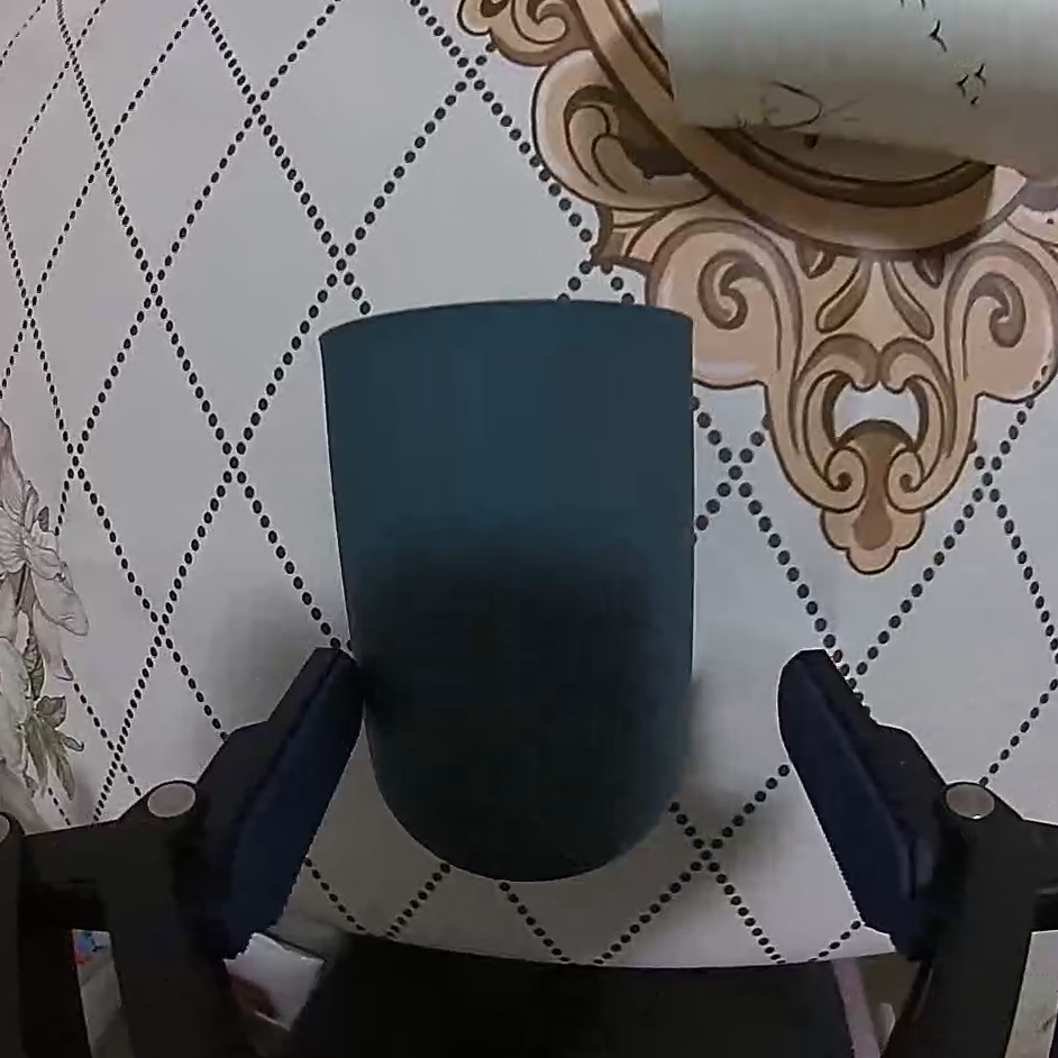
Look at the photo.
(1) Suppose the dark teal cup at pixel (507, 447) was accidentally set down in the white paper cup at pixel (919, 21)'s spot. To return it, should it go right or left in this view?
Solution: Left.
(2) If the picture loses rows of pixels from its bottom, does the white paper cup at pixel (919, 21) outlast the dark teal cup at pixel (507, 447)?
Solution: Yes.
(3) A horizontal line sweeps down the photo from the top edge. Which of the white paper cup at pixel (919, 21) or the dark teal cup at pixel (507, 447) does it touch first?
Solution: The white paper cup.
